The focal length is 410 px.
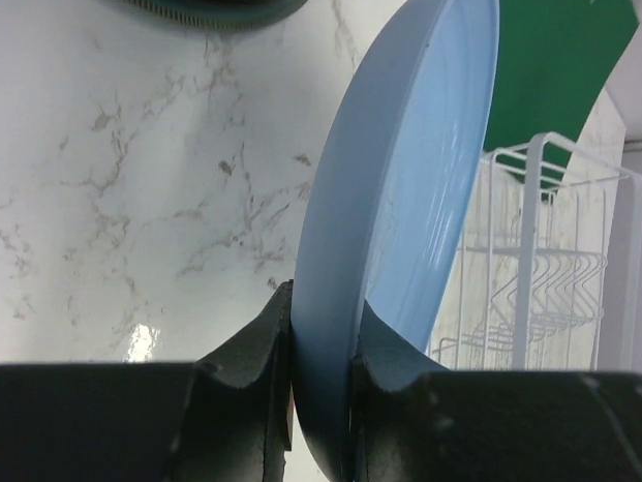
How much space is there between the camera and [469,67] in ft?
0.62

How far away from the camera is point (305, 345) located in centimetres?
9.5

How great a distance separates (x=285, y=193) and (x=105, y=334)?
141 mm

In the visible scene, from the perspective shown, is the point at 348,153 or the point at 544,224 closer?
the point at 348,153

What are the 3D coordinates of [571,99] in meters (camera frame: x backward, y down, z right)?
(-0.523, -0.186, 0.329)

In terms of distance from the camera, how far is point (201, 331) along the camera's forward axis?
252 millimetres

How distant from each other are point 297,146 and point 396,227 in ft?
0.36

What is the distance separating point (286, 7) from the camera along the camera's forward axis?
245mm

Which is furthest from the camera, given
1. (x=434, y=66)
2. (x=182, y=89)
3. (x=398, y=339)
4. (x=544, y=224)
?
(x=544, y=224)

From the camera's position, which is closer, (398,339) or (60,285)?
(398,339)

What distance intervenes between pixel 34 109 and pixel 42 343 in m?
0.11

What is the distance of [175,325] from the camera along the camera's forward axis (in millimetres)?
241

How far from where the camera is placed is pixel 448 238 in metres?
0.25

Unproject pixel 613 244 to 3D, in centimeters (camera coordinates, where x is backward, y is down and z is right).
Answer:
(-84.2, 0.8, 61.9)

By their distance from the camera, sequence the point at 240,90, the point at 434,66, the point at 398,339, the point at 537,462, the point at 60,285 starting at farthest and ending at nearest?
the point at 240,90, the point at 60,285, the point at 434,66, the point at 398,339, the point at 537,462

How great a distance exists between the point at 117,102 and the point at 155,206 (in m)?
0.06

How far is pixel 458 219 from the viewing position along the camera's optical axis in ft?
0.82

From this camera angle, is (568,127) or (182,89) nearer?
(182,89)

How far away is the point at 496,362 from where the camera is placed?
1.658ft

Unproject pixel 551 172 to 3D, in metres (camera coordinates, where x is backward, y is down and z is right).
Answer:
(-0.550, -0.095, 0.317)

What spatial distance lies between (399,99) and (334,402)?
0.225 feet

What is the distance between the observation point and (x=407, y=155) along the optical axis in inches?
7.98

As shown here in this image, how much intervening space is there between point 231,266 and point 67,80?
0.437ft
